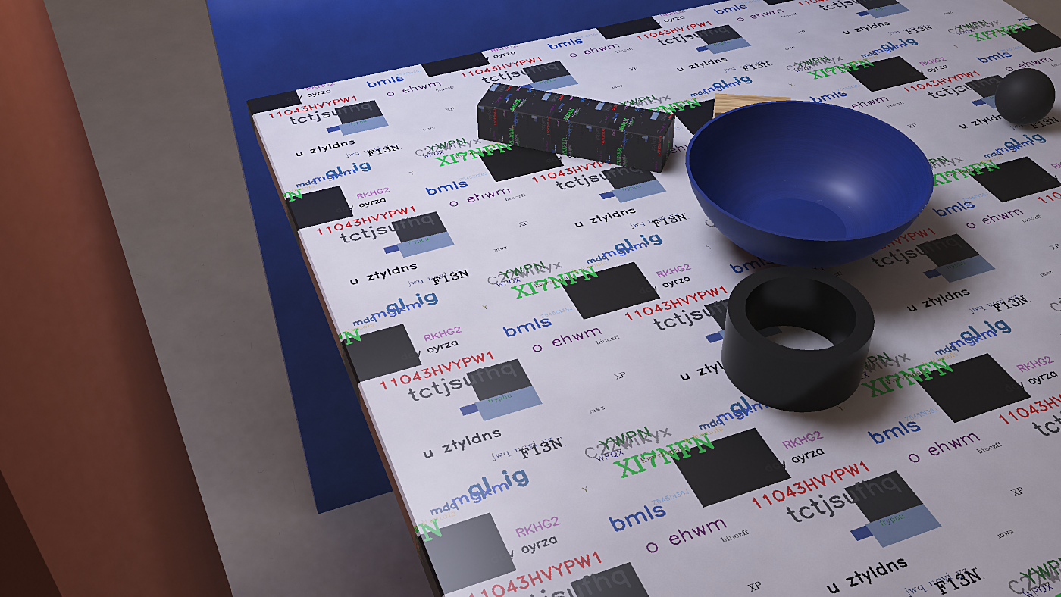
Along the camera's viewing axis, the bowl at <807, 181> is 981 millimeters out.
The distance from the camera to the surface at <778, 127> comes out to 981 millimeters.
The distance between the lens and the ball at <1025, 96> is 1026 millimeters.
